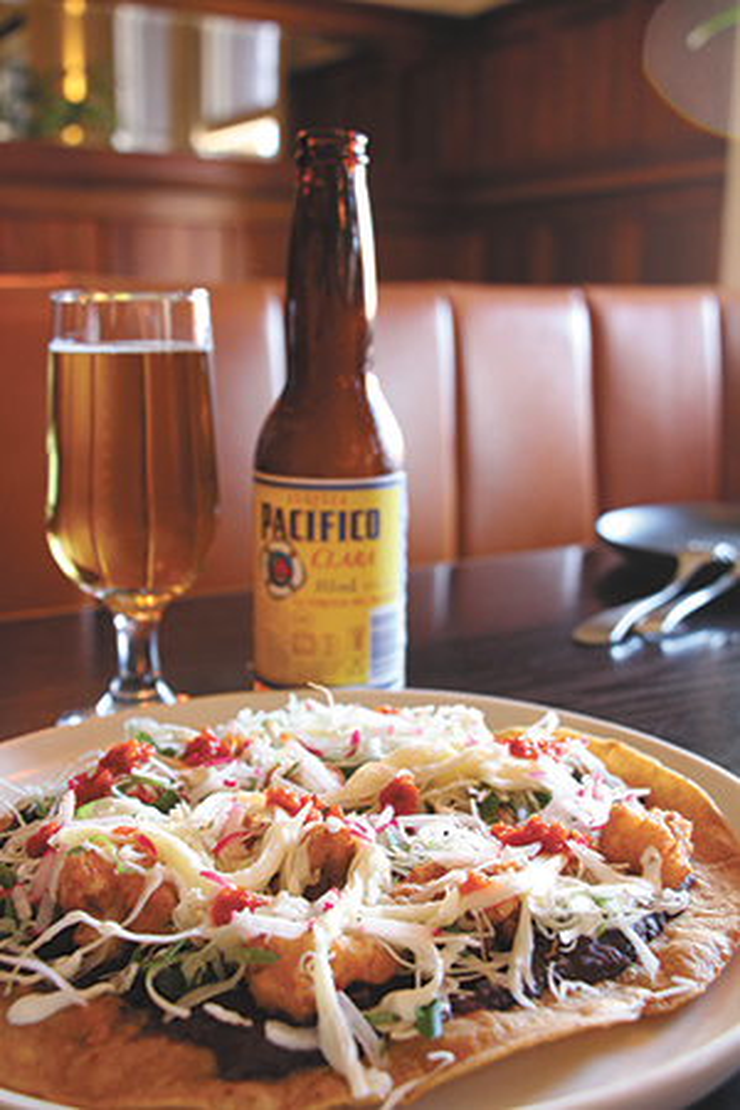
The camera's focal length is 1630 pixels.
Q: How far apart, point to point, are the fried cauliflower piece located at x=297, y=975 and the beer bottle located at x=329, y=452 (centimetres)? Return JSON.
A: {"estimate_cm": 27.5}
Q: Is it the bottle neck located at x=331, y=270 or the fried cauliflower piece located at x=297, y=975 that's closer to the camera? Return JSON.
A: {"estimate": "fried cauliflower piece"}
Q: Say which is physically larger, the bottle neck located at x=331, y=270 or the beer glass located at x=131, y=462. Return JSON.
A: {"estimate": "beer glass"}
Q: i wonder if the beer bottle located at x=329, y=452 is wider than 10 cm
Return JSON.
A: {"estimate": false}
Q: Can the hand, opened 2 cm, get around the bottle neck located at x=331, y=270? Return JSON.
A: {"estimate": false}
